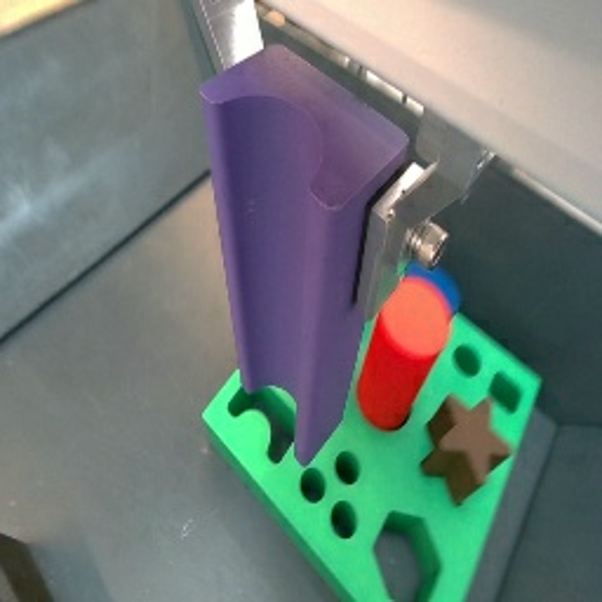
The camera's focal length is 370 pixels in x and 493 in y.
Depth-wise, of the point at (135, 139) and the point at (318, 492), the nearer is the point at (318, 492).
From where the picture was taken, the point at (539, 222) is about 0.34 m away.
The point at (106, 59) appears at a camera distance of 0.47 m.
The point at (45, 433) has a depth from the camera of 0.36 m.
The scene depth at the point at (208, 368) is 0.40 m.
